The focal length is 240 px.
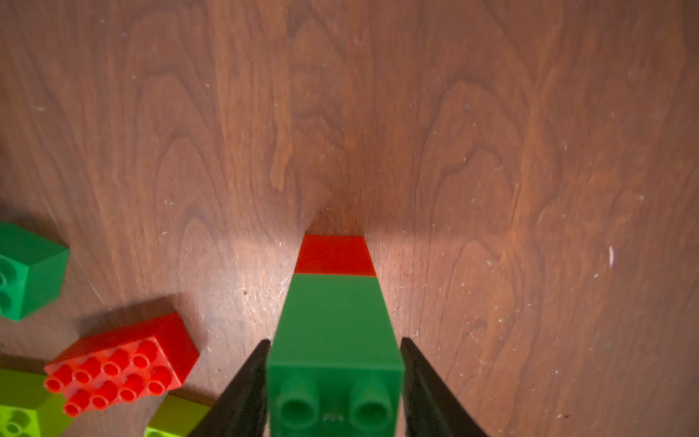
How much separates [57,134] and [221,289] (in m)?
0.100

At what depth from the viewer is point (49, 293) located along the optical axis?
12.4 centimetres

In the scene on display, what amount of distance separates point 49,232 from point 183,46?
111 millimetres

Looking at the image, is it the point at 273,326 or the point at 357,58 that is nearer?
the point at 357,58

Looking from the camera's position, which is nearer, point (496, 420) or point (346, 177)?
point (346, 177)

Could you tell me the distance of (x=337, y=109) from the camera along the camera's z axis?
115mm

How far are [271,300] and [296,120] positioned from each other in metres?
0.091

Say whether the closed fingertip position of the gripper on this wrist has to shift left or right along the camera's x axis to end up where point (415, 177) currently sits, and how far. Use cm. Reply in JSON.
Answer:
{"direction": "right", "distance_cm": 3.9}

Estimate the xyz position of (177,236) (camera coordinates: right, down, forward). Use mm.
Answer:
(-82, 11, 127)

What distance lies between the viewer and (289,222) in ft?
0.418

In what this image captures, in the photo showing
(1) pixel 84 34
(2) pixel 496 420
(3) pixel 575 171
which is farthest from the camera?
(2) pixel 496 420

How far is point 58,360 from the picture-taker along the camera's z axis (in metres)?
0.124

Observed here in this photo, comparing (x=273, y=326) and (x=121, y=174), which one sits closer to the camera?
(x=121, y=174)

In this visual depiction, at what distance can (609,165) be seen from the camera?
0.420 ft

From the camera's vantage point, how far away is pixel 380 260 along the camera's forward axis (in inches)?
5.33

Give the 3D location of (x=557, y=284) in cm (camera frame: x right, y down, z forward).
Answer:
(13.0, 3.9, 14.5)

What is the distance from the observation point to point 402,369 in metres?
0.059

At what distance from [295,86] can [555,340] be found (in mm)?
208

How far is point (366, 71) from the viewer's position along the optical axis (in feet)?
0.366

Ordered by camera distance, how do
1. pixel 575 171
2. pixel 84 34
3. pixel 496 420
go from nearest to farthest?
pixel 84 34
pixel 575 171
pixel 496 420

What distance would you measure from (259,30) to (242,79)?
21mm

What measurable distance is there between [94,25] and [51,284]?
11.7cm

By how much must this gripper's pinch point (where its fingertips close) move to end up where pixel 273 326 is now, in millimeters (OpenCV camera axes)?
(-37, 10, 47)

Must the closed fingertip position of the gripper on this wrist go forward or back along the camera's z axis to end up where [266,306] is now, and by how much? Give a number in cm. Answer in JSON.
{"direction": "forward", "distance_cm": 4.4}

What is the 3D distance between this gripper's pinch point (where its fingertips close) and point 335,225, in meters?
0.056

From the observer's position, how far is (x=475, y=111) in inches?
4.66

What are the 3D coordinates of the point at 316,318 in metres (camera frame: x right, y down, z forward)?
(-0.006, 0.029, 0.073)
